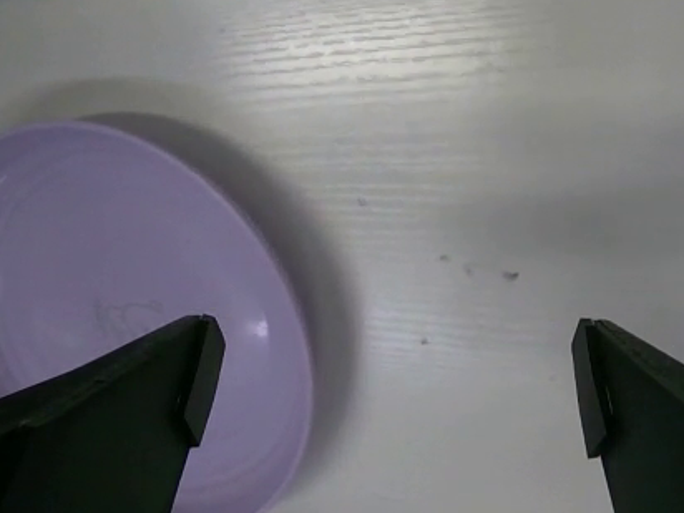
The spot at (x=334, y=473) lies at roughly 0.305 m from the camera.
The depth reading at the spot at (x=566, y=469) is 0.261 m.
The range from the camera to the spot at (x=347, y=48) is 0.241 m.
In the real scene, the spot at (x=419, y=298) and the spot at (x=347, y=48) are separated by 0.100 m, point to point.
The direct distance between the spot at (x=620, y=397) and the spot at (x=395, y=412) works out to 0.170 m.
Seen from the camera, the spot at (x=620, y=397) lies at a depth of 0.119 m.
